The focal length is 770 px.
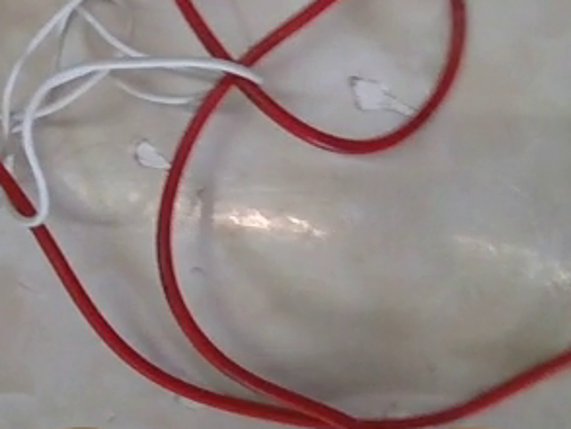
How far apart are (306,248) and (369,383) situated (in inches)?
1.26

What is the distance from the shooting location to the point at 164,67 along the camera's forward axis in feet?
0.569

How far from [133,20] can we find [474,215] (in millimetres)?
89

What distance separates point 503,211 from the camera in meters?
0.166

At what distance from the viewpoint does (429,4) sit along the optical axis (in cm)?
16.8

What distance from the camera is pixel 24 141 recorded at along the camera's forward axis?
0.587ft

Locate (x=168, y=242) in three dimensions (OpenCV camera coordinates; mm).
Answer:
(-26, 6, 169)

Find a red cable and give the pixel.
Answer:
(285, 30)

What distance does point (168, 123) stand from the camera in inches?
6.88

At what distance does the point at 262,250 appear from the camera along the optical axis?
17.2 centimetres

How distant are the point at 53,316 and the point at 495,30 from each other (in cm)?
11.9

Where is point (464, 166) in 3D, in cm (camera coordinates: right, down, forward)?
(3.9, -1.0, 16.7)

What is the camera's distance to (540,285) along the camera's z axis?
0.165 meters

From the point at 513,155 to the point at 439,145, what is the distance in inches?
0.62

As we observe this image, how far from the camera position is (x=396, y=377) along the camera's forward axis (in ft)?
0.551
